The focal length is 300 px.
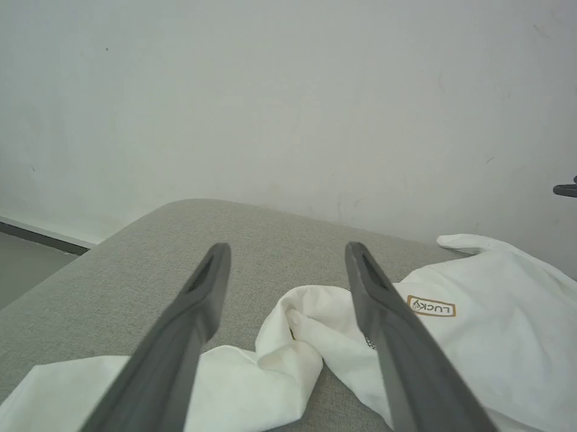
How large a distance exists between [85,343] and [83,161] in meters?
0.649

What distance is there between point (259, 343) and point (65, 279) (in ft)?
0.779

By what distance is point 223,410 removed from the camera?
194 millimetres

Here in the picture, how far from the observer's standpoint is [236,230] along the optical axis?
16.36 inches

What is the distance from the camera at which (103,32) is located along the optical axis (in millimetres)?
563

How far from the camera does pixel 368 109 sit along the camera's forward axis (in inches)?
19.83

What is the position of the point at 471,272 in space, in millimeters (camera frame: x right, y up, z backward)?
(196, -61, -309)

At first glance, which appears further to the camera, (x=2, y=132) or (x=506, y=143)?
(x=2, y=132)

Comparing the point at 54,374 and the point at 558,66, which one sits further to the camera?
the point at 558,66

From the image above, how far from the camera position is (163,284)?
30.2cm

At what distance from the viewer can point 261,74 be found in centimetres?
52.4

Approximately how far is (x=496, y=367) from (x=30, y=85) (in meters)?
0.983

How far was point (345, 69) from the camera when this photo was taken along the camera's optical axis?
1.588 feet

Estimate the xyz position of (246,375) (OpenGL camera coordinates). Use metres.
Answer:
(-0.029, -0.108, -0.203)

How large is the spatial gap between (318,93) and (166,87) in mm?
307

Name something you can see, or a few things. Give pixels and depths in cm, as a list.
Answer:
- pale wall [276,90]: 53.0 cm

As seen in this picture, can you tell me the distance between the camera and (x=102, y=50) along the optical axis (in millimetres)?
582
